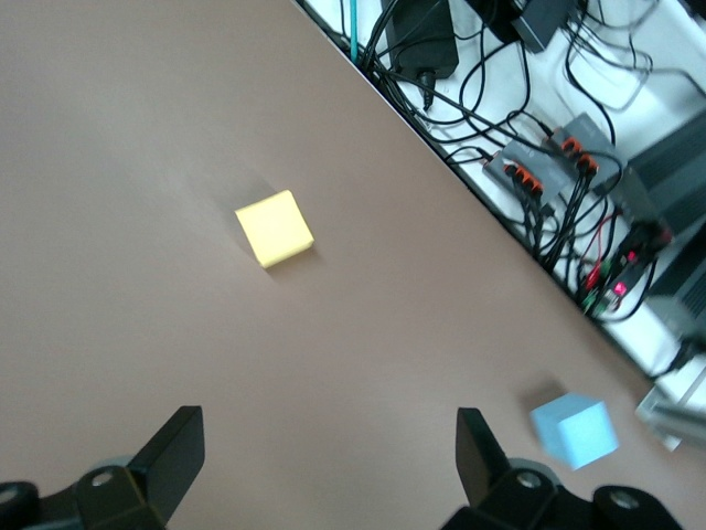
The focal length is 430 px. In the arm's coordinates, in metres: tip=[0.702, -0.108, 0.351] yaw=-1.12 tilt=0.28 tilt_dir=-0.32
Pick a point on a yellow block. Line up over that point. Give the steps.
Yellow block: at (273, 223)
Going straight down, the gripper lands at: (292, 355)
Offset right in the picture ~ -0.023 m
Offset up in the picture ~ 0.146 m
Picture right, in the arm's axes = (cos(yaw), sin(yaw)) = (cos(-1.12), sin(-1.12)) = (0.436, -0.900)
Picture up, in the arm's axes = (-sin(yaw), cos(yaw)) = (0.900, 0.436)
Move = offset right * picture right + offset up * picture up = -0.023 * (0.436, -0.900) + 0.146 * (0.900, 0.436) = (0.121, 0.084) m
New position = tip + move = (0.702, -0.108) + (0.121, 0.084) = (0.823, -0.024) m
Length of the move = sqrt(0.121**2 + 0.084**2) = 0.147 m
Lined up before the move (within 0.02 m)? 0.147 >= 0.02, so no
